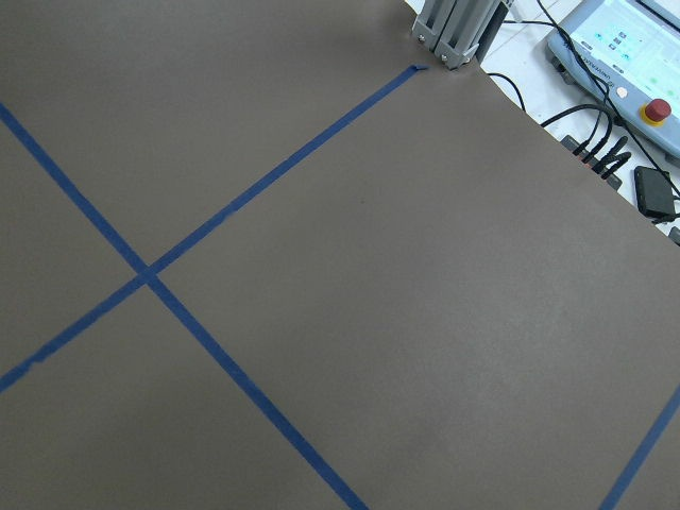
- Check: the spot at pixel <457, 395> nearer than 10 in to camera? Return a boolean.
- False
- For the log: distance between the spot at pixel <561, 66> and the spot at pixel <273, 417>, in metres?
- 0.616 m.
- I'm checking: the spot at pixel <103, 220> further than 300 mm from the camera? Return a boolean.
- True
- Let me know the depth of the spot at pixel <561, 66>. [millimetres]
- 690 mm.
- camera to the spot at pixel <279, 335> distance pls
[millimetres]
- 401 mm.
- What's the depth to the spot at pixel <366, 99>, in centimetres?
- 50.0 cm.
